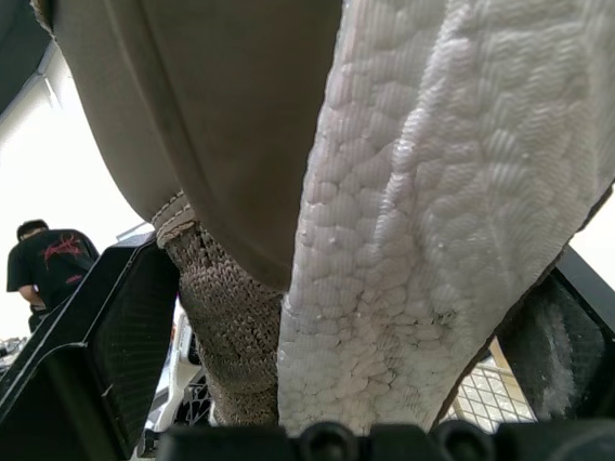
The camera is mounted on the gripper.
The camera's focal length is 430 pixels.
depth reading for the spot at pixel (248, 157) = 7.1 cm.
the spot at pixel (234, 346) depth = 8.3 cm.
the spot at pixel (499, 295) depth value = 6.6 cm.
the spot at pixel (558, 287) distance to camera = 6.9 cm.
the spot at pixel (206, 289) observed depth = 7.9 cm.
